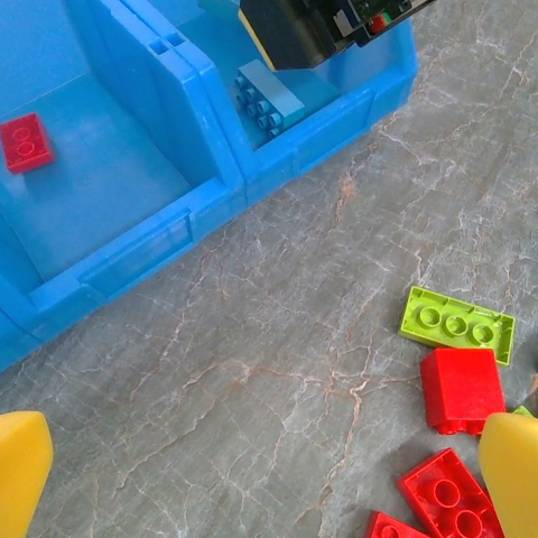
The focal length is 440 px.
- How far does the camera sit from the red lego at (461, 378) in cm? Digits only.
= 23.5
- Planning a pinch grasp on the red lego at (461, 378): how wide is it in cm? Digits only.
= 4.0
